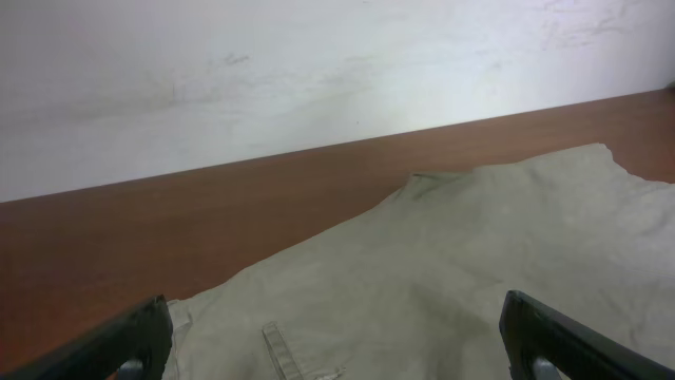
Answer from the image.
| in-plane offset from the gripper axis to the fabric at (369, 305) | 2.8 centimeters right; 15.7 centimeters down |
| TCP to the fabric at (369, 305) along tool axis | 16.2 centimeters |
